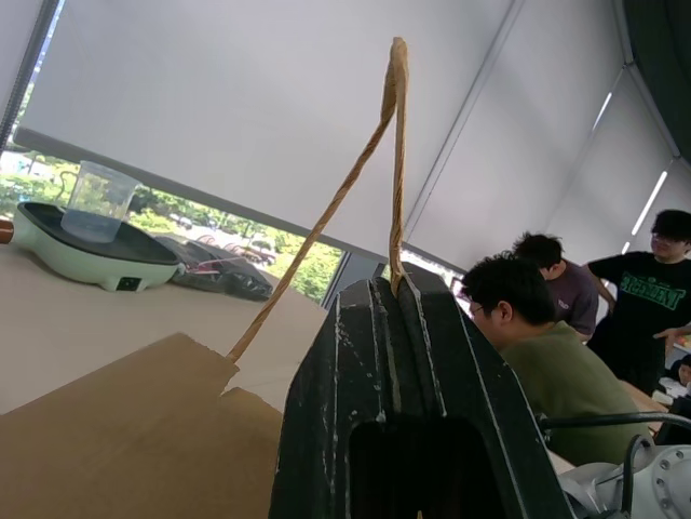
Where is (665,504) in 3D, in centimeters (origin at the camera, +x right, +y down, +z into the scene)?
(18.0, 14.0, 24.2)

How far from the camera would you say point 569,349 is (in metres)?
0.913

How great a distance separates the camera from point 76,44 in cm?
65.9

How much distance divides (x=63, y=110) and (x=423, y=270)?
79.7 cm

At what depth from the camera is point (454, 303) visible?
0.073 meters

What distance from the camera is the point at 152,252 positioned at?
23.42 inches

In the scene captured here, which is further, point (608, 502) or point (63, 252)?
point (63, 252)

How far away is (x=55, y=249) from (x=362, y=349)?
1.696 ft

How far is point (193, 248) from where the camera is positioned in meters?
0.668

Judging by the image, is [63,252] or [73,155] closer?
[63,252]

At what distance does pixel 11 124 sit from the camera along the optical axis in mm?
631

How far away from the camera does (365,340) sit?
6.7 cm

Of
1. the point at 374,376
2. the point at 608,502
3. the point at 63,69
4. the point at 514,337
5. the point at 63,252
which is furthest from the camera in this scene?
the point at 514,337

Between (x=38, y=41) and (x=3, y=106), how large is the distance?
10.7 cm

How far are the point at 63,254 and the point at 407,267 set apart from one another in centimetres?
50.0

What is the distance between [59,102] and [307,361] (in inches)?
31.53

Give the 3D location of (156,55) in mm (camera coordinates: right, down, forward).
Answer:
(-339, -360, 746)

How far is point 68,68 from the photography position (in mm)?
662

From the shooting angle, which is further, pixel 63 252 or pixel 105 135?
pixel 105 135

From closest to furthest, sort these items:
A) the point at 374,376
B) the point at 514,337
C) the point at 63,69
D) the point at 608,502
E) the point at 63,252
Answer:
the point at 374,376
the point at 608,502
the point at 63,252
the point at 63,69
the point at 514,337

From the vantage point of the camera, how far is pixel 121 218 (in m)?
0.576

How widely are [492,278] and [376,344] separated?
100.5cm

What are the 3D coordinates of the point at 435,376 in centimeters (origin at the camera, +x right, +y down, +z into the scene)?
(1.2, 1.7, 6.0)
